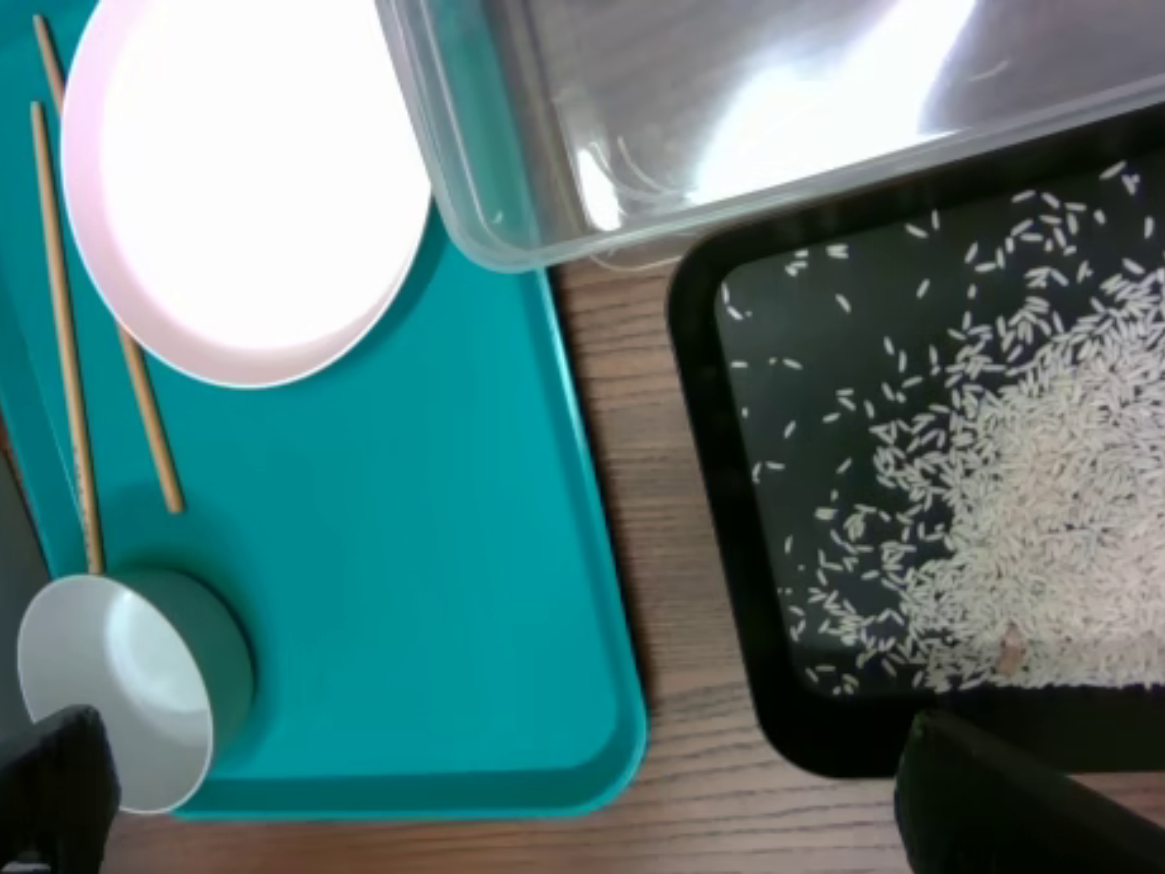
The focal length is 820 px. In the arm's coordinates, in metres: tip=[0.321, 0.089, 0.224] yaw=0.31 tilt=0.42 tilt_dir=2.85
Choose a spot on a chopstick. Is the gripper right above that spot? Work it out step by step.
Chopstick: pixel (140, 391)
Where the gripper would land: (716, 432)
Gap right in the picture ≈ -0.273 m
Gap up in the picture ≈ 0.002 m
Picture right, in the arm's axes = (cos(yaw), sin(yaw)) = (cos(0.31), sin(0.31)) = (0.952, 0.305)
Picture up, in the arm's axes = (-sin(yaw), cos(yaw)) = (-0.305, 0.952)
Move = gap right × picture right + gap up × picture up = -0.273 × (0.952, 0.305) + 0.002 × (-0.305, 0.952) = (-0.261, -0.081) m
Goal = tip + move = (0.321, 0.089) + (-0.261, -0.081) = (0.060, 0.008) m
Length of the move = √((-0.261)² + (-0.081)²) = 0.273 m
Lined up (within 0.02 m)? 0.273 ≥ 0.02, so no
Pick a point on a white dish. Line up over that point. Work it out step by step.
White dish: pixel (246, 186)
Where the gripper would land: (716, 432)
Gap right in the picture ≈ -0.203 m
Gap up in the picture ≈ 0.095 m
Picture right, in the arm's axes = (cos(yaw), sin(yaw)) = (cos(0.31), sin(0.31)) = (0.952, 0.305)
Picture up, in the arm's axes = (-sin(yaw), cos(yaw)) = (-0.305, 0.952)
Move = gap right × picture right + gap up × picture up = -0.203 × (0.952, 0.305) + 0.095 × (-0.305, 0.952) = (-0.222, 0.029) m
Goal = tip + move = (0.321, 0.089) + (-0.222, 0.029) = (0.099, 0.118) m
Length of the move = √((-0.222)² + 0.029²) = 0.224 m
Already lined up (within 0.02 m)? 0.224 ≥ 0.02, so no
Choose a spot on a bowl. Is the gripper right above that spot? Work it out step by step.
Bowl: pixel (135, 649)
Where the gripper would land: (716, 432)
Gap right in the picture ≈ -0.293 m
Gap up in the picture ≈ -0.136 m
Picture right, in the arm's axes = (cos(yaw), sin(yaw)) = (cos(0.31), sin(0.31)) = (0.952, 0.305)
Picture up, in the arm's axes = (-sin(yaw), cos(yaw)) = (-0.305, 0.952)
Move = gap right × picture right + gap up × picture up = -0.293 × (0.952, 0.305) + (-0.136) × (-0.305, 0.952) = (-0.237, -0.219) m
Goal = tip + move = (0.321, 0.089) + (-0.237, -0.219) = (0.084, -0.130) m
Length of the move = √((-0.237)² + (-0.219)²) = 0.323 m
Lined up (within 0.02 m)? 0.323 ≥ 0.02, so no
